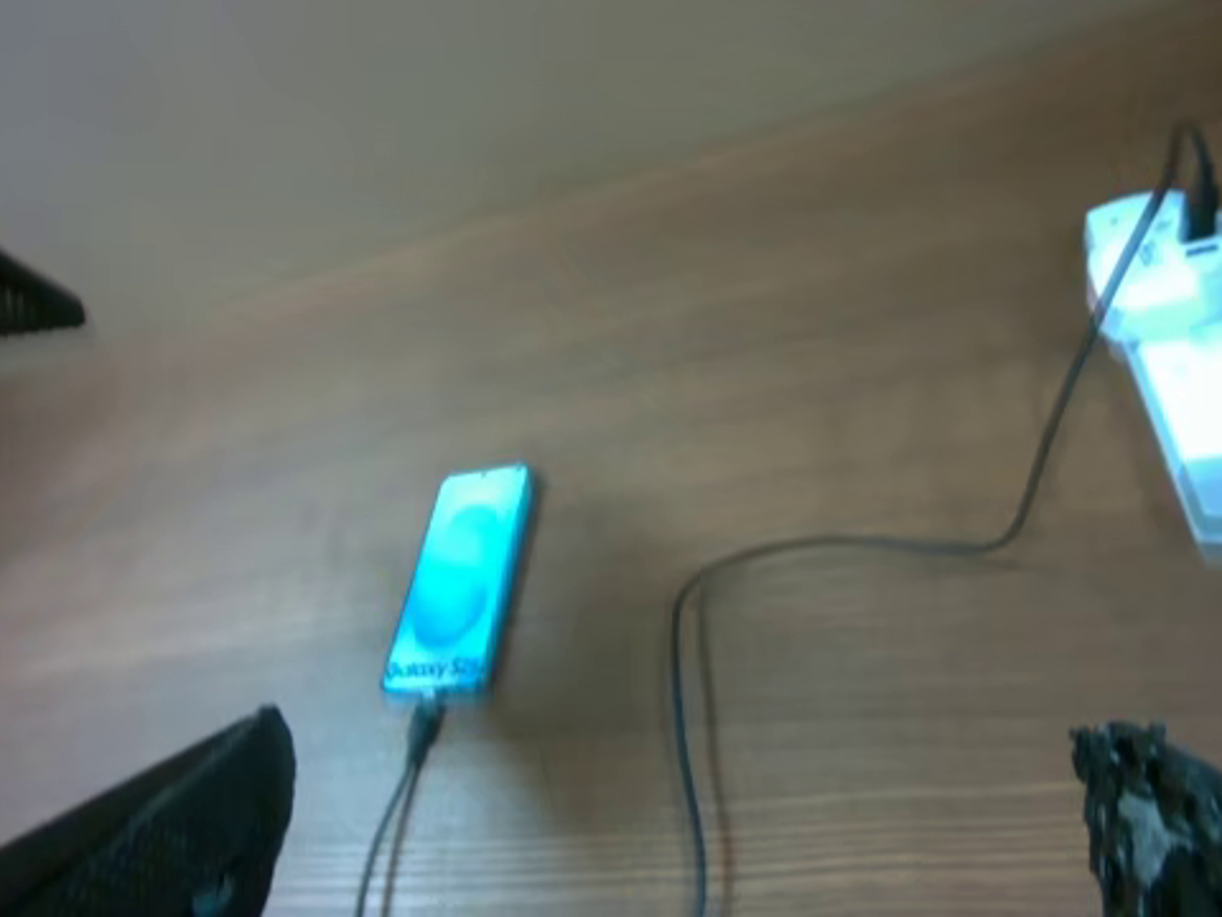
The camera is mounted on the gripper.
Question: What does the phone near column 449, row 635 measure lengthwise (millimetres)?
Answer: Somewhere around 144 millimetres.

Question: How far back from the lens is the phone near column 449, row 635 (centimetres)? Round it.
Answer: Roughly 47 centimetres from the viewpoint.

